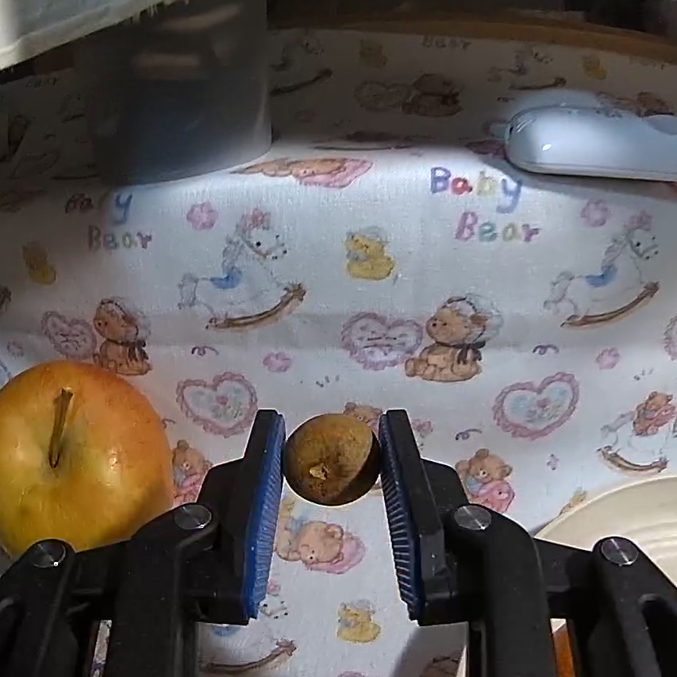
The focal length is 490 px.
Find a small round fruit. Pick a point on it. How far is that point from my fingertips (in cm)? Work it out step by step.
Where the fingertips would meet: at (335, 432), depth ~ 12.9 cm
Small round fruit: at (332, 451), depth ~ 11.1 cm
Ahead = object depth - fingertip depth = 11.1 - 12.9 = -1.8 cm
Right of the fingertips ~ -0.1 cm
Down from the fingertips ~ 0.0 cm
Straight-line distance = sqrt(ahead**2 + right**2 + down**2) = sqrt((-1.8)**2 + (-0.1)**2 + 0.0**2) = 1.8 cm
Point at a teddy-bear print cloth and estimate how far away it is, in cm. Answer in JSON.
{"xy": [567, 337], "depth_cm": 16.8}
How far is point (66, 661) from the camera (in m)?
0.046
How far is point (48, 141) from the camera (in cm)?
25.0
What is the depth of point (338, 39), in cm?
24.3
